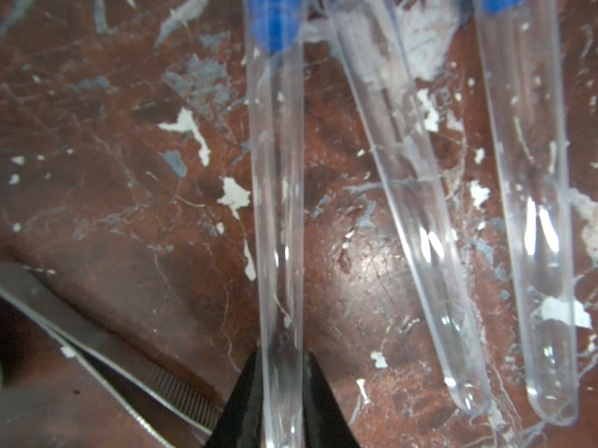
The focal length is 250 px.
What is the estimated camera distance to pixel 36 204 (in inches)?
2.90

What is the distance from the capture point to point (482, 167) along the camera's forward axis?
8.8 cm

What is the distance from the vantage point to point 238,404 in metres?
0.067

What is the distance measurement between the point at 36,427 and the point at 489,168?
19.1cm

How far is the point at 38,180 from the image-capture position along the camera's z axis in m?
0.072

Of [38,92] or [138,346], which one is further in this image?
[138,346]

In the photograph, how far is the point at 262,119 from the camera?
7.6cm

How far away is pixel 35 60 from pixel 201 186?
0.055m

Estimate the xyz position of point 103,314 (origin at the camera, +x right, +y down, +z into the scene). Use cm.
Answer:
(-7.0, 3.0, 8.5)

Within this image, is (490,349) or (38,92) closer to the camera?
(38,92)

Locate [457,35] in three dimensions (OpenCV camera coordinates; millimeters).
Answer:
(46, -52, 77)

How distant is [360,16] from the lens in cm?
7.3

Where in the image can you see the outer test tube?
(279,193)

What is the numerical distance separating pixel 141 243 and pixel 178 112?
0.042 metres

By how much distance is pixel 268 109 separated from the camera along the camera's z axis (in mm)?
75

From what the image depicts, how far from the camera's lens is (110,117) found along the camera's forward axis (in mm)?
71

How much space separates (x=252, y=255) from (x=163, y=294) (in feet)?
0.113
